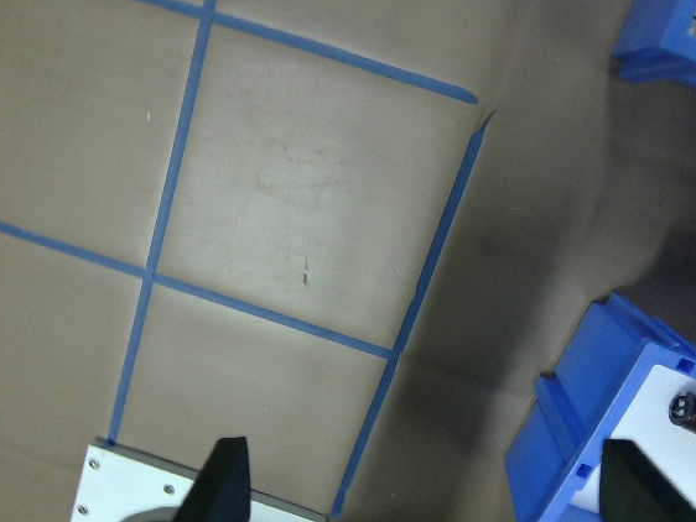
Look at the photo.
Q: Find which of point (442, 106) and point (69, 475) lies farther from the camera.
A: Point (69, 475)
Q: Find which of point (354, 281) and point (69, 457) lies farther from the camera.
A: Point (69, 457)
Q: What is the distance between the camera and point (308, 518)? Report lengths in inches. Roughly is fine. Don't use digits.
A: Twenty-three inches
Q: Length of the straight line joining point (442, 106) and point (354, 281)? Report lengths in inches. Roughly is fine. Don't use digits.
A: Seven inches
